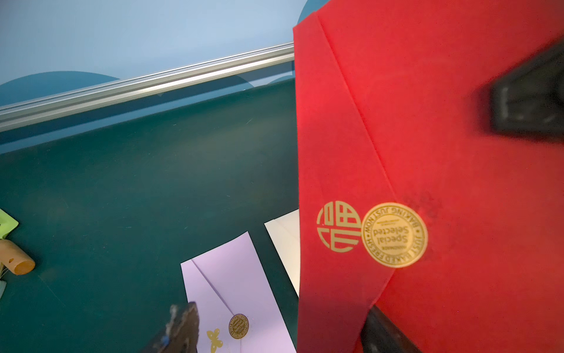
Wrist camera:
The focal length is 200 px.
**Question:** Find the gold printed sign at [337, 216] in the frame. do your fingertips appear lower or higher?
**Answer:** lower

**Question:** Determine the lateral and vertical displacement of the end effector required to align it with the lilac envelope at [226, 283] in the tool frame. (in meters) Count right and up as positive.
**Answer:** -0.072, -0.143

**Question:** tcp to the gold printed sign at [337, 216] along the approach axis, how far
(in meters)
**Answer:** 0.021

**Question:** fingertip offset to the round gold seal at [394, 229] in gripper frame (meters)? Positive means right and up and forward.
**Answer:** 0.050, 0.036, 0.007

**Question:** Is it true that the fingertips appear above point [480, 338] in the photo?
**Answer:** yes

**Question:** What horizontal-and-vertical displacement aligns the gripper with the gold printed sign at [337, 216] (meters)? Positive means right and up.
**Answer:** 0.030, 0.033

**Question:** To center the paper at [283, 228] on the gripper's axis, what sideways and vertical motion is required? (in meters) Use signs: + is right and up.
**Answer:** 0.008, -0.102

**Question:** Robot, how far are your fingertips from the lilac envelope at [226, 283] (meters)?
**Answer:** 0.207

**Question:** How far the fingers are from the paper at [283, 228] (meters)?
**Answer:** 0.219

